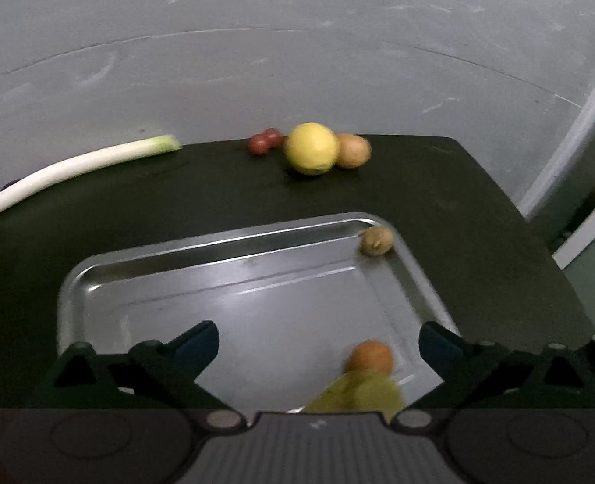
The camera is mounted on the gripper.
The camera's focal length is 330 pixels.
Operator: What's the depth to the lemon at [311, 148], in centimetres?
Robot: Maybe 31.2 cm.
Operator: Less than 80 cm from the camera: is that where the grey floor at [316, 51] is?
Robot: Yes
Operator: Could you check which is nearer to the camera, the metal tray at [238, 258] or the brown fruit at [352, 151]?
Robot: The metal tray.
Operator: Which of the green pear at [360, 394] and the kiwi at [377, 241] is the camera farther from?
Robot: the kiwi
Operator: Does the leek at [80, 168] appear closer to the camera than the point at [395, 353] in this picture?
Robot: No
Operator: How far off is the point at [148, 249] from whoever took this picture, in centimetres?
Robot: The depth is 23.3 cm.
